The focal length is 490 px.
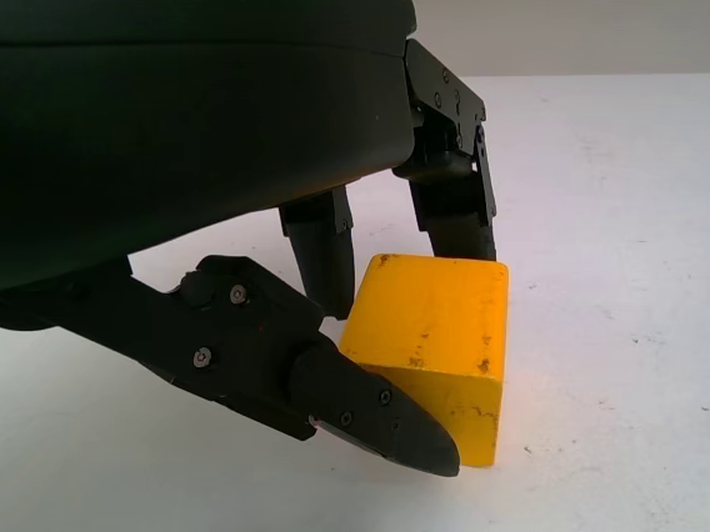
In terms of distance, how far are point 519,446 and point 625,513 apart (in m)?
0.036

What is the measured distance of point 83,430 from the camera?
18.2cm

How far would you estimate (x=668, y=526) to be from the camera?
143mm

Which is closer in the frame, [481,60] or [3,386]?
[3,386]

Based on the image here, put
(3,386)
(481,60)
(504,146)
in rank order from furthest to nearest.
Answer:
(481,60), (504,146), (3,386)

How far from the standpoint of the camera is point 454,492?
15.7 centimetres

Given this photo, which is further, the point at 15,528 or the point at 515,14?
the point at 515,14

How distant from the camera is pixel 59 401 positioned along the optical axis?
7.65 inches

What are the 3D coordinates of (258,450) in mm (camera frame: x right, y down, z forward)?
(-34, 64, 172)

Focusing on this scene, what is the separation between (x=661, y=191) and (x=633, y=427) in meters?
0.180

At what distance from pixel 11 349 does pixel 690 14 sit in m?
0.521

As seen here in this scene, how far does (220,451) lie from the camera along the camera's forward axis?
172 millimetres

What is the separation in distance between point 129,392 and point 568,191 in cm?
26.3

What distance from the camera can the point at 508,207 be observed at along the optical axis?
29.2cm

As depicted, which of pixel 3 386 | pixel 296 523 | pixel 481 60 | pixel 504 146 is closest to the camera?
pixel 296 523

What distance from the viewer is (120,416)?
186mm

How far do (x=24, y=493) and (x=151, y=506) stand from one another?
1.75 inches

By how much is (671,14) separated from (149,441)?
48.2 cm

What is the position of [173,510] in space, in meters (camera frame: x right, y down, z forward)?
(-0.057, 0.077, 0.156)

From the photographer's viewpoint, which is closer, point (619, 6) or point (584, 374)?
point (584, 374)

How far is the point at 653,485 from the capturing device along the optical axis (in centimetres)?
15.4

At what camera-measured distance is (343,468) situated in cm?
16.5

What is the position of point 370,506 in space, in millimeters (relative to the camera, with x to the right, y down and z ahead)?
(5, 76, 154)
